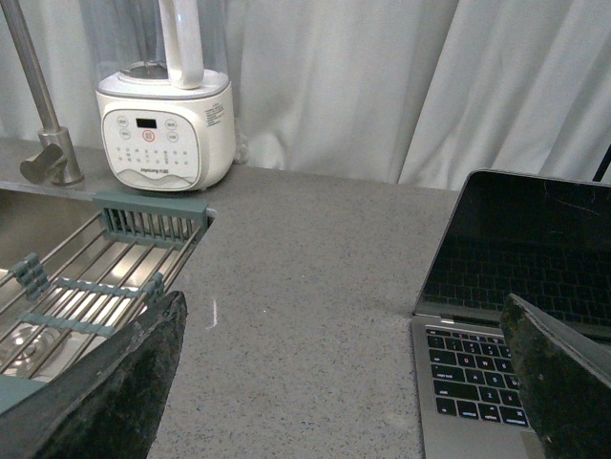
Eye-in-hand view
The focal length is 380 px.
Please estimate how far the surface at [445, 315] lies from the green rack at [87, 288].

Somewhere around 499 mm.

Find the depth of the surface at [556, 32].

Approximately 564 mm.

